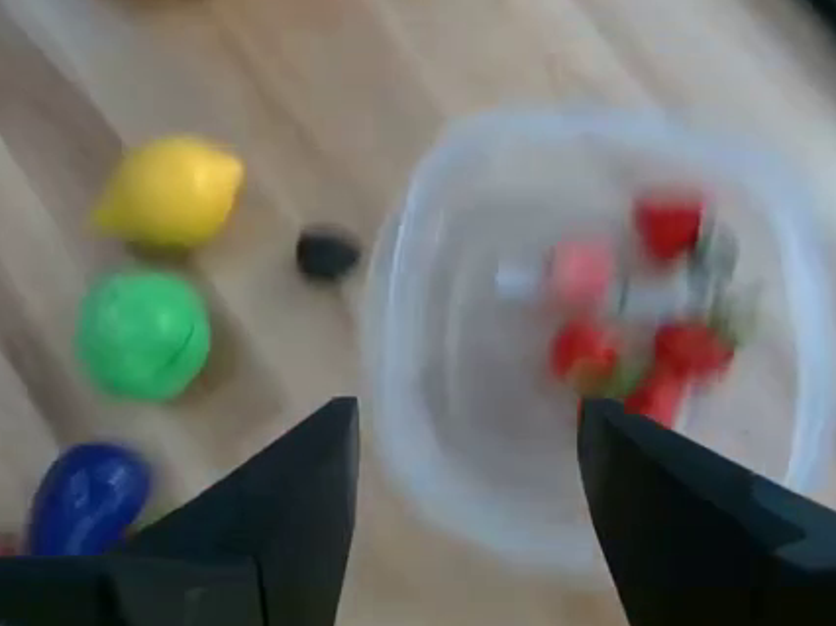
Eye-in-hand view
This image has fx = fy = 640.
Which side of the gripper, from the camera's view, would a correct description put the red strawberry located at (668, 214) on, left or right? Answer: right
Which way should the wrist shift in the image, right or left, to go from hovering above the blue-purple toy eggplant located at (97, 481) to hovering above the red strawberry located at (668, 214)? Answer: right
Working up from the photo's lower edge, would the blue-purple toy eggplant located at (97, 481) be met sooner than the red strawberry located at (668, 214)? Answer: yes
